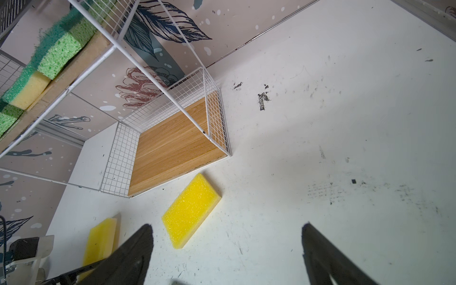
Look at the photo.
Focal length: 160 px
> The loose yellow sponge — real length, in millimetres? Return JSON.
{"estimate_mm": 116}
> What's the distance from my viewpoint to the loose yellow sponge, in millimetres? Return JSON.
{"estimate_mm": 298}
